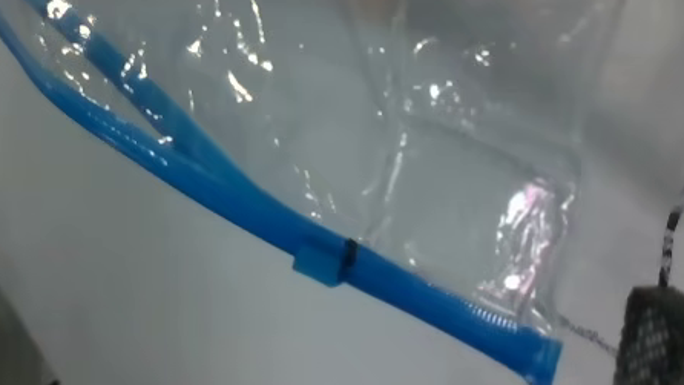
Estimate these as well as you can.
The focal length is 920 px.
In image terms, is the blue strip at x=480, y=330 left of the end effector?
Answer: Nope
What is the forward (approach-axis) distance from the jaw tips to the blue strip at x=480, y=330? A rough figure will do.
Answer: 9 centimeters
